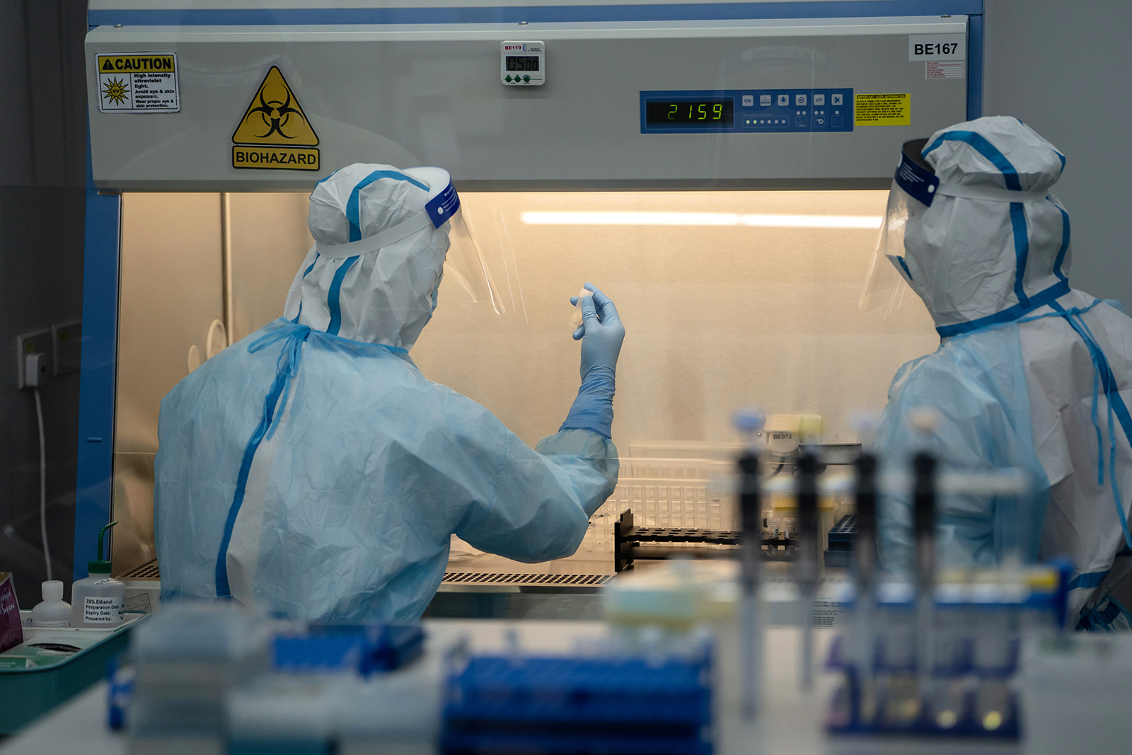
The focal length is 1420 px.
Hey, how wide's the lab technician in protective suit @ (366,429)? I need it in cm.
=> Roughly 51.1 cm
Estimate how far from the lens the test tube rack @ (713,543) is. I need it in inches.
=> Roughly 98.5 in
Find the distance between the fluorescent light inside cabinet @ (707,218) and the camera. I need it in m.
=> Roughly 2.658 m
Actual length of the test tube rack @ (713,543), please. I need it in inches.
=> Roughly 16.6 in
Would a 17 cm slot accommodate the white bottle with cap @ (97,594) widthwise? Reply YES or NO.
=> YES
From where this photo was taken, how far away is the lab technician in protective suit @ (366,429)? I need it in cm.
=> Roughly 209.6 cm
